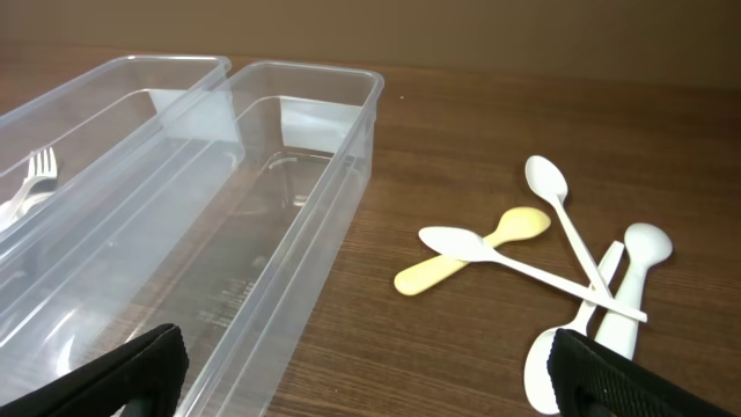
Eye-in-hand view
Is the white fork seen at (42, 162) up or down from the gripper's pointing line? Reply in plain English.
To aim directly at the white fork seen at (42, 162), the end effector must shift, in its own frame, down.
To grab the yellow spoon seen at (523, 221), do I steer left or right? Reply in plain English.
To bring the tool in line with the yellow spoon seen at (523, 221), nudge it right.
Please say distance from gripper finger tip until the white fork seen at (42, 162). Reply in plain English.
Measured at the fingertips, my distance to the white fork seen at (42, 162) is 14.7 inches.
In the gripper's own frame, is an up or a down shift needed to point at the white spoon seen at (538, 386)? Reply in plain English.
In the end effector's frame, pointing straight at the white spoon seen at (538, 386) requires the gripper to move down.
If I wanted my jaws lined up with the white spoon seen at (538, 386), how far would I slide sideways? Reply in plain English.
Measured left/right from the fingertips, the white spoon seen at (538, 386) sits 4.2 inches right.
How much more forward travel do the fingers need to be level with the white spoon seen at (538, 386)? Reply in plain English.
The gripper's remaining advance to be level with the white spoon seen at (538, 386) is 3.6 inches.
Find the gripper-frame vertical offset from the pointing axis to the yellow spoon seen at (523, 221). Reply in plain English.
In the gripper's own frame, the vertical correction needed to align with the yellow spoon seen at (523, 221) is 3.0 inches down.
